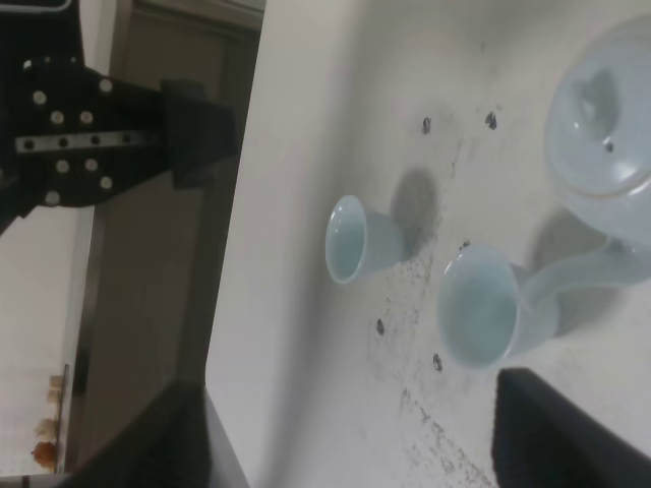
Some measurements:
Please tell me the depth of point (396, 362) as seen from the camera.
16.1 inches.
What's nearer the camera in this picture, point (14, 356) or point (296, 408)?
Point (296, 408).
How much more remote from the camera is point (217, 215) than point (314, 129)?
26.7 inches.
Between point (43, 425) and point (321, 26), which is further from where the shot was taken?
Point (43, 425).
